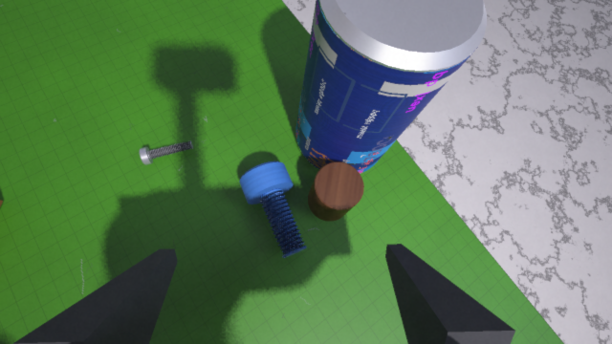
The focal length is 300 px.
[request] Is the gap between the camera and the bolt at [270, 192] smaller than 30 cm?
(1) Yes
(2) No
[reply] (1) Yes
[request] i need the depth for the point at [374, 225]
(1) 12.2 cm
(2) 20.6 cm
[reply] (2) 20.6 cm
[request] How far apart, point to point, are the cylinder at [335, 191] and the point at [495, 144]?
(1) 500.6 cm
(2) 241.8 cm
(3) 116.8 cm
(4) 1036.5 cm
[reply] (3) 116.8 cm
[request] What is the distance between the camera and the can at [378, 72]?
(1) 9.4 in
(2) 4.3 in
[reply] (2) 4.3 in
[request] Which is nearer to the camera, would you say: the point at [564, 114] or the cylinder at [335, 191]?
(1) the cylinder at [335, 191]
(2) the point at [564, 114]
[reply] (1) the cylinder at [335, 191]
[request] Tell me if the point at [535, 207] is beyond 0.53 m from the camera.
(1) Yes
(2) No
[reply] (1) Yes
